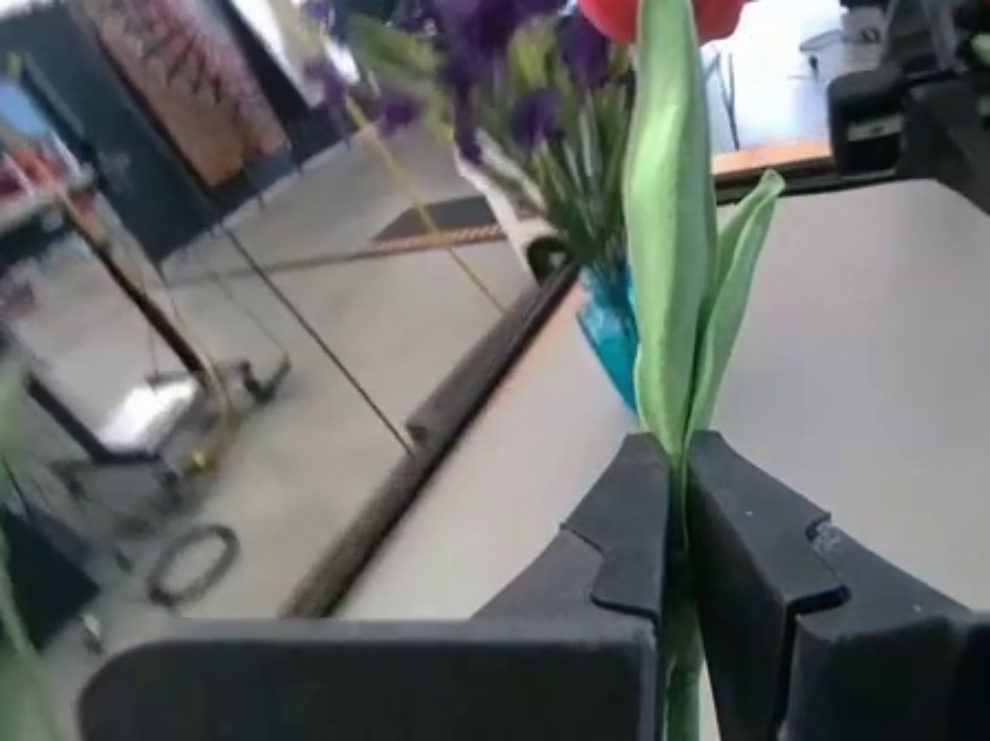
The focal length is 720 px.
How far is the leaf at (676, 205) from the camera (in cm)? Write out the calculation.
Physical span ≈ 1.4 cm
Edge pixels: (625, 205), (713, 205)
Apparent span = 713 - 625 = 88 px
Distance from the camera = focal length · physical span / apparent span = 720 · 1.4 / 88 = 11.5 cm
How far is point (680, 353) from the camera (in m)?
0.104
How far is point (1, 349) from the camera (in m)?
2.293
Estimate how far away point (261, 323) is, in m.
3.488
